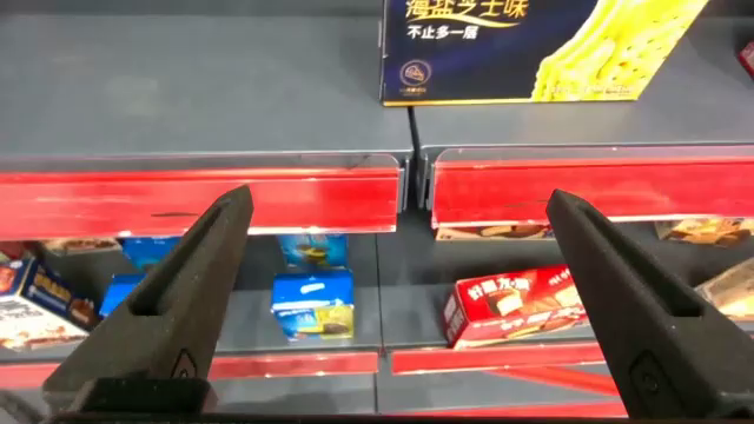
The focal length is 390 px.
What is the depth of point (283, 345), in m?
0.527
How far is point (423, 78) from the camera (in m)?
0.214
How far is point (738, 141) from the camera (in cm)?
21.6
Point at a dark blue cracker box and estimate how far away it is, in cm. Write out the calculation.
Pixel: (312, 296)
Endpoints: (271, 306), (352, 303)
Size in pixels = √((352 − 271)² + (306 − 303)²) = 81 px
Physical size ≈ 9.2 cm
Depth = focal length × physical size / size in pixels = 390 × 9.2 / 81 = 44.3 cm
